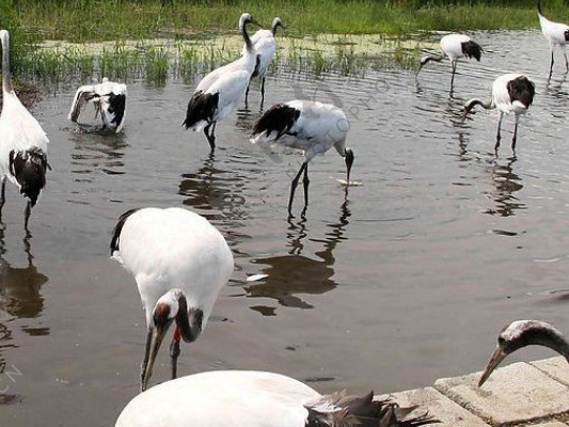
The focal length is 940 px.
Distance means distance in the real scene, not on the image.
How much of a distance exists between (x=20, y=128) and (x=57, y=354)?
4.76ft

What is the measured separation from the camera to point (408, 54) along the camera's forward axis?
305 inches

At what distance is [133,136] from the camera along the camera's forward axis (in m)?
5.59

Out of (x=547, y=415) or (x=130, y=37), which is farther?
(x=130, y=37)

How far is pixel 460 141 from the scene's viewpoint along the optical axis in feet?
19.7

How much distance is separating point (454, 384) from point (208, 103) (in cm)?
298

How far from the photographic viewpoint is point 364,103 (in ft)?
21.5

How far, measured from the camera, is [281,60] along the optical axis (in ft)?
25.1

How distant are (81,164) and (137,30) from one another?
2.99 metres

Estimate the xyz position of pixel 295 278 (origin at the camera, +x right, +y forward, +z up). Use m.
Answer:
(0.04, 3.92, -0.27)

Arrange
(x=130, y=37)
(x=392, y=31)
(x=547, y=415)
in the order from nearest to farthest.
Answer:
(x=547, y=415), (x=392, y=31), (x=130, y=37)

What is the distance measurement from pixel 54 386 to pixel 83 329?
1.37ft

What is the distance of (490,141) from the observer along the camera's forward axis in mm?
6055

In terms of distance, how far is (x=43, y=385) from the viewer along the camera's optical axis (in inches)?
111

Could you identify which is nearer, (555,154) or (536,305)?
(536,305)

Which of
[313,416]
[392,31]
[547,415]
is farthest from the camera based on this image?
[392,31]

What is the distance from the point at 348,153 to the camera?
5090mm

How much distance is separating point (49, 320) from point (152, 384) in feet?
1.92

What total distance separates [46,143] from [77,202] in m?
0.40

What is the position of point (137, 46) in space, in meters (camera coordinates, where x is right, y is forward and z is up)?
(-1.15, 7.22, 1.31)

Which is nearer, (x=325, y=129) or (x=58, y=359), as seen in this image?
(x=58, y=359)

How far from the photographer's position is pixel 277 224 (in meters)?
4.59

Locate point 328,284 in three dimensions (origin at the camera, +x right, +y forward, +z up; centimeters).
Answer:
(17, 386, -29)
